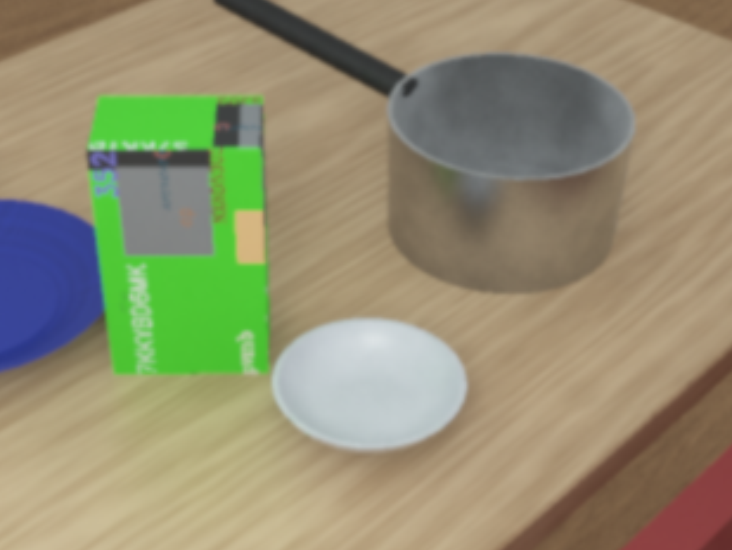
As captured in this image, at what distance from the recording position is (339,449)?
31.42 inches

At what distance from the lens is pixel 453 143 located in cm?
105.1

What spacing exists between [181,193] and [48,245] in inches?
8.20

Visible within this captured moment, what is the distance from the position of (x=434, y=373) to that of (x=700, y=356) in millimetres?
177

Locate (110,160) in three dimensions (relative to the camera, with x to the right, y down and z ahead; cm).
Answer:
(-14.3, -6.4, 77.2)

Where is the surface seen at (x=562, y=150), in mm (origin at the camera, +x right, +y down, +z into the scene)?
(148, -94, 1041)

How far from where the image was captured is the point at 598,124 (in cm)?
100.3

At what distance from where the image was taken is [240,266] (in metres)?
0.82

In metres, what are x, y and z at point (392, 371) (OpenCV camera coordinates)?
(0.016, 0.060, 0.868)

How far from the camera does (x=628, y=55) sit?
1216 mm

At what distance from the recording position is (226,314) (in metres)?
0.84

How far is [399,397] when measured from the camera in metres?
0.85

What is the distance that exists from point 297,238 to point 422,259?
3.80 inches

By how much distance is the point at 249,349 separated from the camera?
2.820 ft

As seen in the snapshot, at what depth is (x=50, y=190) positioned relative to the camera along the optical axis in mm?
1032

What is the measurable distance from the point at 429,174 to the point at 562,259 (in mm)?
109
